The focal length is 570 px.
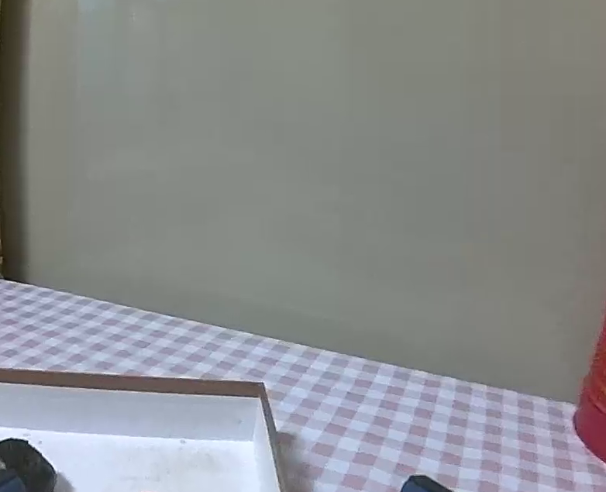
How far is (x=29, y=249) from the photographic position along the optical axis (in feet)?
2.374

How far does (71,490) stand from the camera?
11.71 inches

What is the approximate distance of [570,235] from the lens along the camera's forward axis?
50.6 cm

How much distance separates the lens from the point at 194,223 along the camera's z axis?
63.3cm

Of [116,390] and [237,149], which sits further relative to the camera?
[237,149]

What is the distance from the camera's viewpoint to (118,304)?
2.252 ft

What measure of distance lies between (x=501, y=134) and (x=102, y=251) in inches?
18.71

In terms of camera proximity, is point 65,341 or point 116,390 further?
point 65,341

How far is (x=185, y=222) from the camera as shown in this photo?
637 mm

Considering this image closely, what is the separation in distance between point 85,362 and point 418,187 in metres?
0.349

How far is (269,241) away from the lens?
0.609m

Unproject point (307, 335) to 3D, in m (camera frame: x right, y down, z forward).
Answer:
(0.005, 0.094, 0.609)

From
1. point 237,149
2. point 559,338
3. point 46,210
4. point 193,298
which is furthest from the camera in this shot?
point 46,210

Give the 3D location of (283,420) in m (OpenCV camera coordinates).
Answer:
(-0.013, 0.130, 0.420)

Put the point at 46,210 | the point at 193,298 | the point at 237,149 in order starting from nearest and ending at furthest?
the point at 237,149, the point at 193,298, the point at 46,210

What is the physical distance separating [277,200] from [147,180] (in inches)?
6.26

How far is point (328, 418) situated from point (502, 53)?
1.200ft

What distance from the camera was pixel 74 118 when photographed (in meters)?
0.665

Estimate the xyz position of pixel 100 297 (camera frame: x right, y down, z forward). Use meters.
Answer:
(-0.254, 0.062, 0.694)

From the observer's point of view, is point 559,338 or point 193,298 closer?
point 559,338

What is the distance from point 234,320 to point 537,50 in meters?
0.428

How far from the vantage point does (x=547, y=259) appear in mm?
516

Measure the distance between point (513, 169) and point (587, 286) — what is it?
130 millimetres
